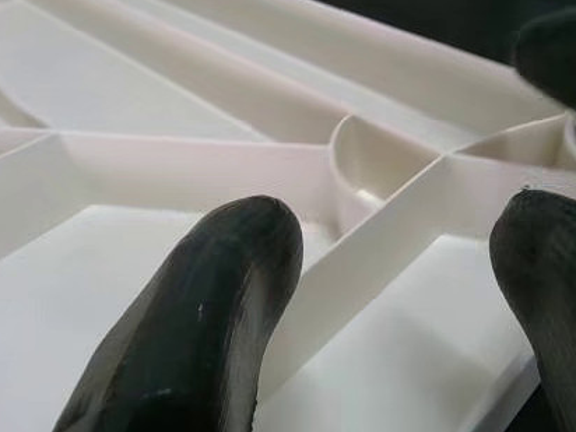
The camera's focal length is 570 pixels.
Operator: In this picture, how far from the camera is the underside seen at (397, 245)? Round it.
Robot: about 16 cm
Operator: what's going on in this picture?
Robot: dark gripper fingers are held over a white molded piece with raised ribs and a rounded hollow where they meet.
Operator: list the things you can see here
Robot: dark gripper fingers, white ribbed part
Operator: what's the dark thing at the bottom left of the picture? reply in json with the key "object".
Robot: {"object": "gripper finger"}
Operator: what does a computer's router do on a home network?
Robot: it passes data between the devices at home and the internet.
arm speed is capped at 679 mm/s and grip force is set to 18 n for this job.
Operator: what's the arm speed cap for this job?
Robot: the arm speed is capped at 679 mm/s.
